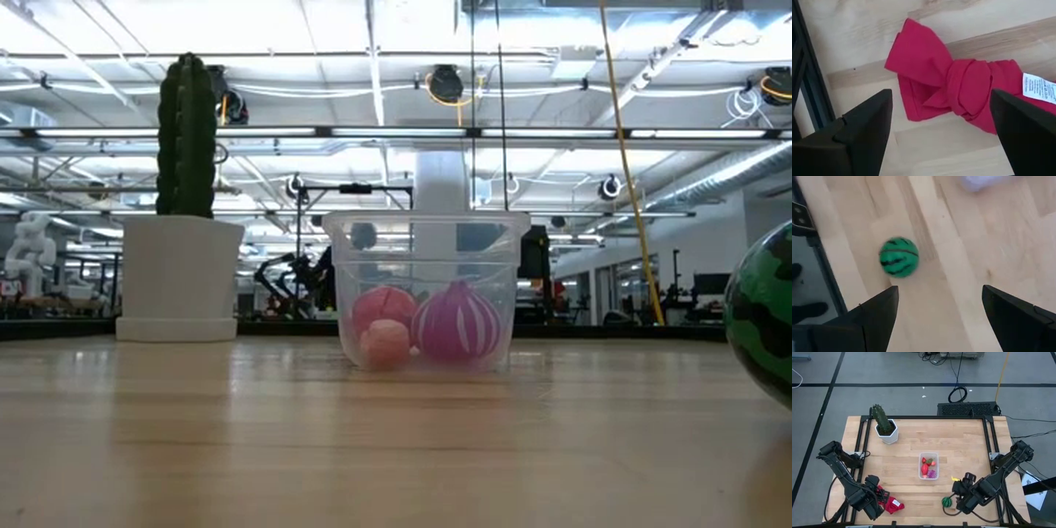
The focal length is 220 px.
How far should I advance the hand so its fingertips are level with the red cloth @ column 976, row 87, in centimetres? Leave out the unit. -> 10
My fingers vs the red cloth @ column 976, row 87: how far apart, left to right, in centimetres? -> right 4
